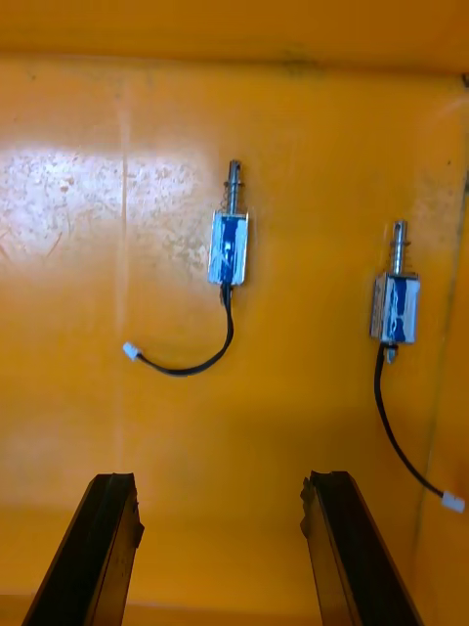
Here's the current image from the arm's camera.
(1) Along the viewing direction, how far away is point (238,155)?
A: 7.4cm
B: 26.0cm
C: 17.1cm
D: 11.2cm
Solution: C
(2) What's the depth to point (68,445)?
A: 9.1cm
B: 19.0cm
Solution: B
(3) What is the depth value of point (313,88)?
A: 16.6cm
B: 3.1cm
C: 9.5cm
D: 5.4cm
Solution: A
(4) Estimate the distance from the camera to point (191,335).
A: 32.3cm
B: 18.2cm
Solution: B
(5) I want to know how far point (16,45) is from the camera.
A: 9.9cm
B: 16.4cm
Solution: B
(6) From the camera, how far is point (415,479)?
A: 27.5cm
B: 18.7cm
Solution: B
(7) What's the distance from my viewpoint to point (65,299)?
A: 18.1cm
B: 8.4cm
Solution: A
(8) Please determine how far apart point (238,155) and point (415,479) are.
A: 17.7cm
B: 34.0cm
Solution: A
